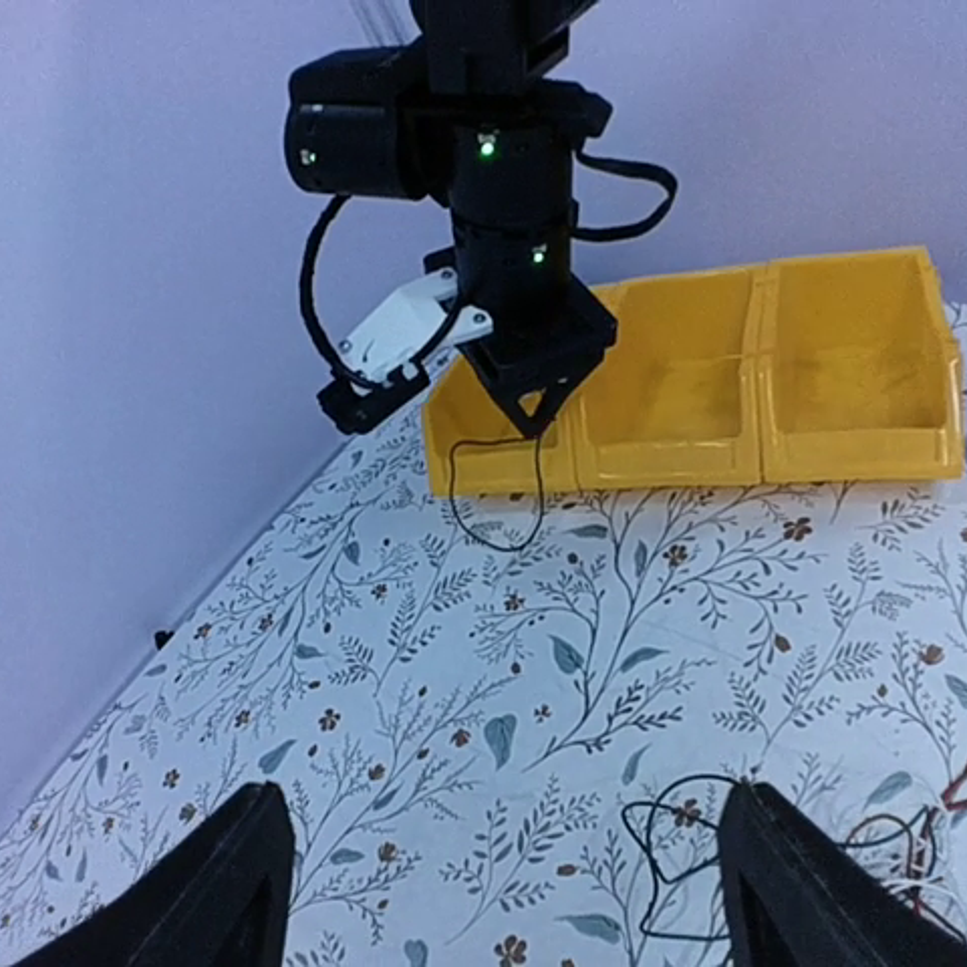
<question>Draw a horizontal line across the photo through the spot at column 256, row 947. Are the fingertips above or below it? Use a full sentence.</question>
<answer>In the photo, the fingertips are above the spot at column 256, row 947.</answer>
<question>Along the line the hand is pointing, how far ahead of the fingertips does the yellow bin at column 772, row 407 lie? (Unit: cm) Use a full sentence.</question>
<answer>The yellow bin at column 772, row 407 lies ahead of the gripper tips, along the gripper axis, by 29.2 centimetres.</answer>
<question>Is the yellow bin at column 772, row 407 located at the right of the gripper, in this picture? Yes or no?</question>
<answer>Yes</answer>
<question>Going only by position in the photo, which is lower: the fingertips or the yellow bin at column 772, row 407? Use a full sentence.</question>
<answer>In the photo, the fingertips appear lower than the yellow bin at column 772, row 407.</answer>
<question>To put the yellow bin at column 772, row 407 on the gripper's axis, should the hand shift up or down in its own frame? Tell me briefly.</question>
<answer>The gripper should go down.</answer>
